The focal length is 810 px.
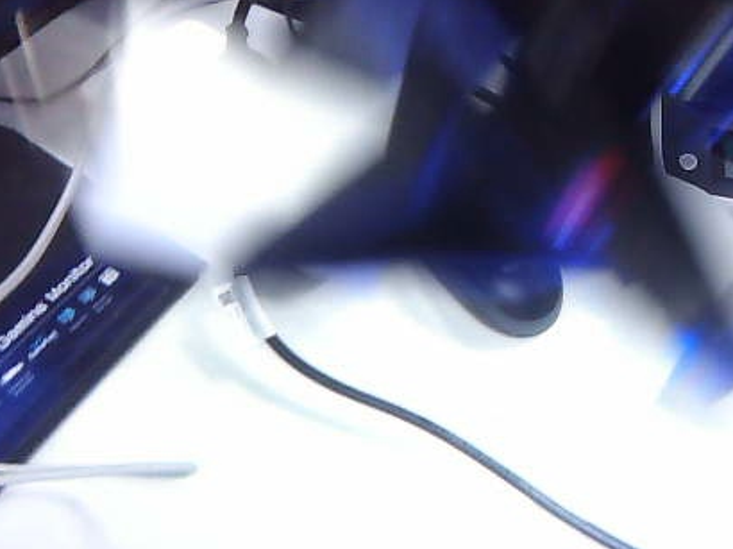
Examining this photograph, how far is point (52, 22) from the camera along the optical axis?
21.59 inches

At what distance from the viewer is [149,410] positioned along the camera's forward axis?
390mm

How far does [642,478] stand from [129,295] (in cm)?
26.6

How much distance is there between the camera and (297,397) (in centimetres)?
39.4

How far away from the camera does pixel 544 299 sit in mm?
398

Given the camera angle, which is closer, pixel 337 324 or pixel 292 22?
pixel 337 324

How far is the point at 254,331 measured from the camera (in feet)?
1.36

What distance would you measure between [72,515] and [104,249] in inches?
5.44

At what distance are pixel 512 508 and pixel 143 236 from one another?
9.22 inches

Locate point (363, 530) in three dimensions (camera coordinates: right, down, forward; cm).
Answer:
(-0.1, 11.3, 35.6)

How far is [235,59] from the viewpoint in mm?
518

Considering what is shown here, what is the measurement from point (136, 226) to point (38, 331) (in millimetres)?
74

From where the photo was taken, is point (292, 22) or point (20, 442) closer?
point (20, 442)

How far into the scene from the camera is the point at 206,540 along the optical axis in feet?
1.16

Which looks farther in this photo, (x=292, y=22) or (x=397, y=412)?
(x=292, y=22)

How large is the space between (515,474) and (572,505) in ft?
0.10

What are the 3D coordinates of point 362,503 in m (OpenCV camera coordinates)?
(-0.002, 0.103, 0.363)

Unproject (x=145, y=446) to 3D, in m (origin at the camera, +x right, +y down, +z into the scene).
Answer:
(-0.099, 0.078, 0.380)

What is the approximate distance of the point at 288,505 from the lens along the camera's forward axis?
36.3 cm

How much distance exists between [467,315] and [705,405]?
13.1 centimetres

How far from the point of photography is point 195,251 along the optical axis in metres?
0.44
